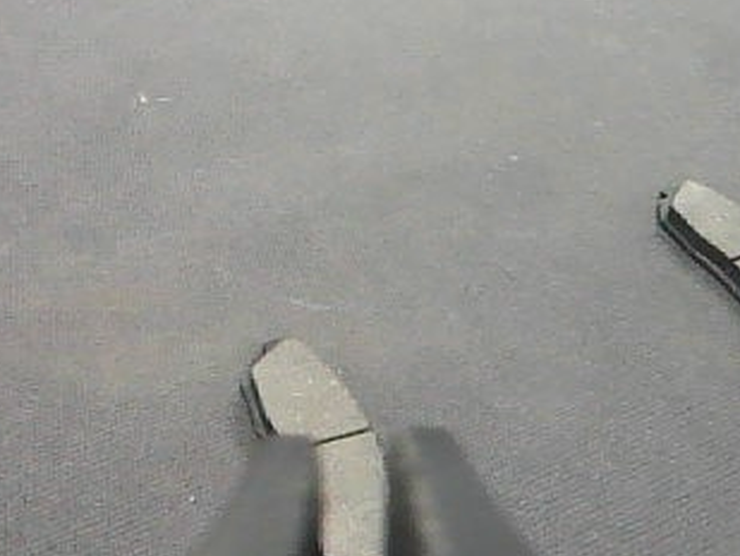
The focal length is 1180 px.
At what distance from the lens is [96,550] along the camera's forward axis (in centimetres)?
39.3

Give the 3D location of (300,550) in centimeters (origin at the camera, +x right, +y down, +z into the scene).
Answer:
(-0.6, 2.3, 10.0)

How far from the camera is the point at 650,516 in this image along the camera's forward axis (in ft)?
1.41

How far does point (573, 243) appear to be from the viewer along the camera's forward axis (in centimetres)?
52.4

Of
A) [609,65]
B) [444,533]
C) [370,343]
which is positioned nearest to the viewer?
[444,533]

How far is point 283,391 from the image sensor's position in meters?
0.43

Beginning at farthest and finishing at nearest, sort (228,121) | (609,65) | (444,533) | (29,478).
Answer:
(609,65), (228,121), (29,478), (444,533)

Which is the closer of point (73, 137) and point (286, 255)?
point (286, 255)

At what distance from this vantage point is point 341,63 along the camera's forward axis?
601 mm

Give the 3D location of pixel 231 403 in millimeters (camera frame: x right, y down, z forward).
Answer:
(-52, 47, 441)

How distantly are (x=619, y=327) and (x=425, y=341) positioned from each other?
84 millimetres

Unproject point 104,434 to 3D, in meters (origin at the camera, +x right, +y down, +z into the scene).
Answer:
(-0.095, 0.056, 0.424)

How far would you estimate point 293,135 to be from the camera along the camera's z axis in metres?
0.56

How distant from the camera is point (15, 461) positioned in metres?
0.41

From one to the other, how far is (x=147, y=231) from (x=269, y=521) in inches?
15.97

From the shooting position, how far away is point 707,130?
59.6 centimetres

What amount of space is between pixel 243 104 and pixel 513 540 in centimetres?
48.3

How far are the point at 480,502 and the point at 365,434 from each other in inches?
12.44

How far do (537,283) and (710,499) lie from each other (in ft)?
0.38

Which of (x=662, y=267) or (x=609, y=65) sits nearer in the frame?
(x=662, y=267)

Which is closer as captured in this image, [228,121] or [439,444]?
[439,444]

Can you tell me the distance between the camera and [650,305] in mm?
502

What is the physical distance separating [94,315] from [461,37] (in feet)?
0.89
